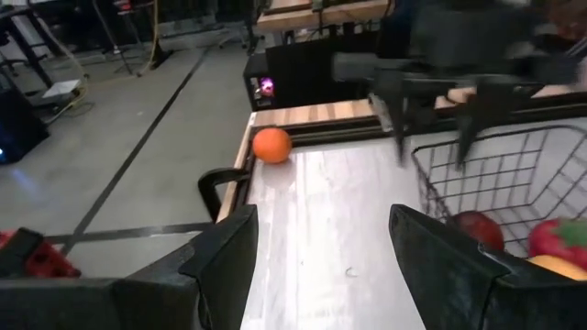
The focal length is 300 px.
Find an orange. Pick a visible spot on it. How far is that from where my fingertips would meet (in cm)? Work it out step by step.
Where the fingertips would meet: at (324, 219), depth ≈ 11.0 cm
Orange: at (271, 141), depth ≈ 57.9 cm
Ahead = object depth − fingertip depth = 57.9 − 11.0 = 46.9 cm
Right of the fingertips ≈ -5.8 cm
Down from the fingertips ≈ -7.0 cm
Distance = √(ahead² + right² + down²) = √(46.9² + (-5.8)² + (-7.0)²) = 47.8 cm
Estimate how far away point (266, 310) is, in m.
0.377
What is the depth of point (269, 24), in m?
1.725
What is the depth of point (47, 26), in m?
4.129
